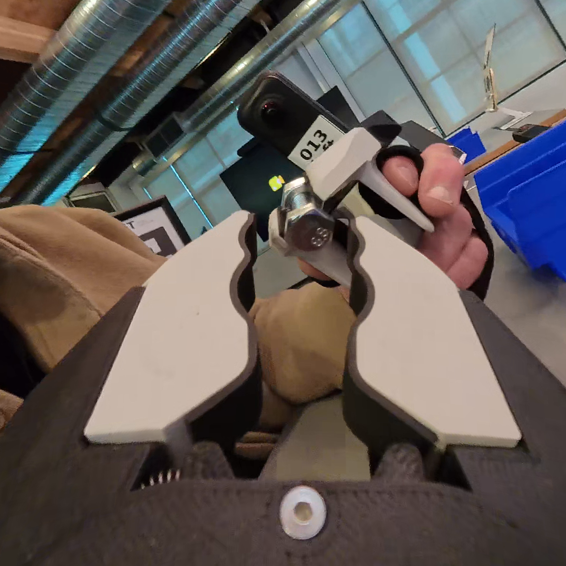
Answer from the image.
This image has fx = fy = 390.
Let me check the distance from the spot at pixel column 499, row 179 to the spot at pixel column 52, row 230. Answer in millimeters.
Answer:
roughly 519mm
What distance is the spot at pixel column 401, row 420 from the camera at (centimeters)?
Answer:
About 7cm from the camera.
